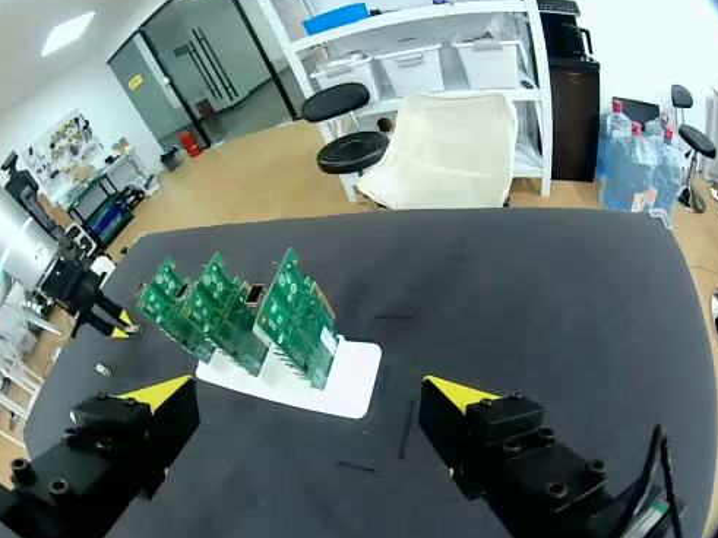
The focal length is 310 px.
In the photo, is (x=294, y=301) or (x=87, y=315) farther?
(x=87, y=315)

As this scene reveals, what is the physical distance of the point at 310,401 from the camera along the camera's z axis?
0.919ft

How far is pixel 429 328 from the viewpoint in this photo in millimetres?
307

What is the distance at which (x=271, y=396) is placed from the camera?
29.5 cm

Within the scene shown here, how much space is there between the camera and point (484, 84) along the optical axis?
1091 mm

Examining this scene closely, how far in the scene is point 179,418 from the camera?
77 millimetres

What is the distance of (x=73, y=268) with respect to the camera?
0.314 meters

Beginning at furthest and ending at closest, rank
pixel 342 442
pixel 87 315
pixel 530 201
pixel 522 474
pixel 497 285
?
pixel 530 201, pixel 87 315, pixel 497 285, pixel 342 442, pixel 522 474

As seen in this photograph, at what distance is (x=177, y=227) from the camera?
2433 millimetres

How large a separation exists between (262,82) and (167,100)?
155.0cm

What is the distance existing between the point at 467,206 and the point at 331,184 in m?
1.252

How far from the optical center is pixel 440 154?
3.689 feet

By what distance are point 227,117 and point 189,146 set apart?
78.2 centimetres

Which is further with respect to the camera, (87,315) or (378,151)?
(378,151)

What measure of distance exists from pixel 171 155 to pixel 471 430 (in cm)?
491.0

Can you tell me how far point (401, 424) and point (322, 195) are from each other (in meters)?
1.902

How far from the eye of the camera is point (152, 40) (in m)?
2.479

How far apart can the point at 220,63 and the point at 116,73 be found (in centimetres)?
192.8

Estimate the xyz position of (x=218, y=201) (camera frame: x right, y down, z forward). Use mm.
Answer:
(-1227, -612, 2485)

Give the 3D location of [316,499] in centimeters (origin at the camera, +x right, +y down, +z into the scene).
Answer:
(-3.0, 20.2, 21.4)

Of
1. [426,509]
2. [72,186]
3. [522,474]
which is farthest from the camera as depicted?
[72,186]

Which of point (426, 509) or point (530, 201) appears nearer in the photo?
point (426, 509)

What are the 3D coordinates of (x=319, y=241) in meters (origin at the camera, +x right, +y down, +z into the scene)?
(-0.058, -0.040, 0.453)
